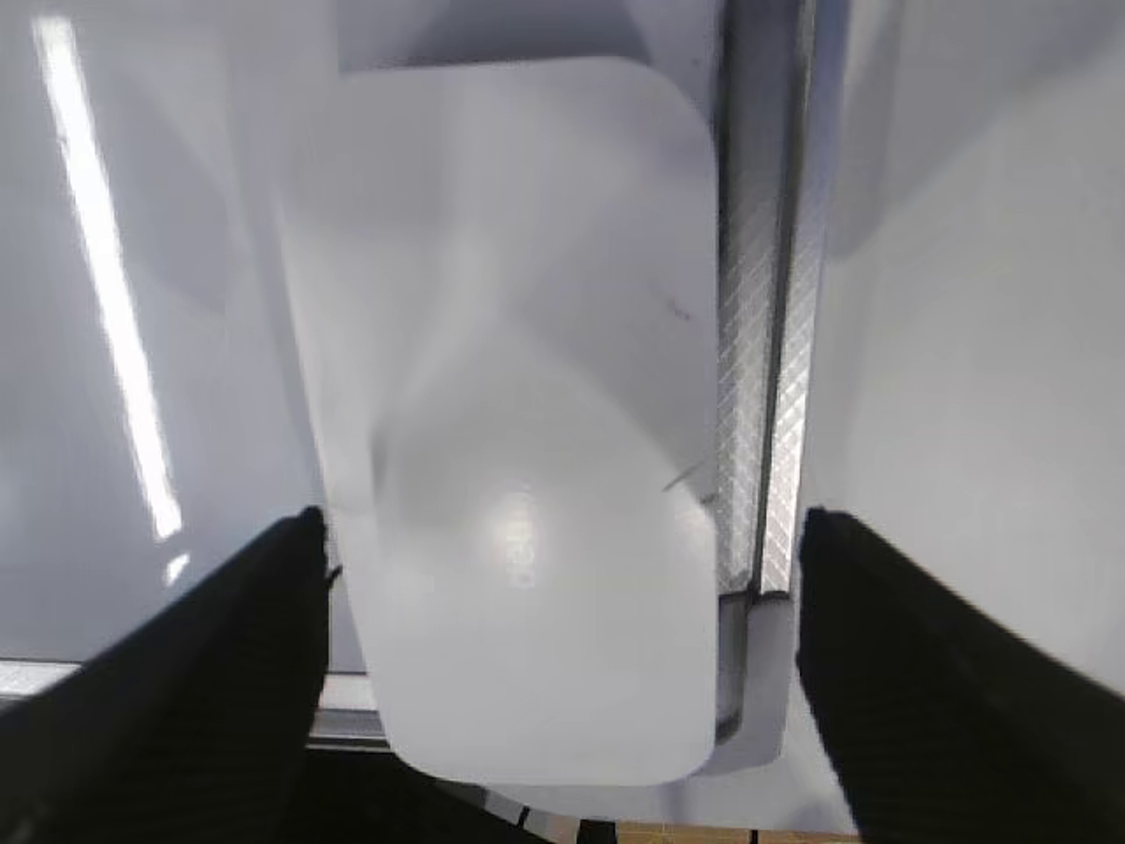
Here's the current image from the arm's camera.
In reality, the eraser located at (521, 424) is 6.0 centimeters wide.
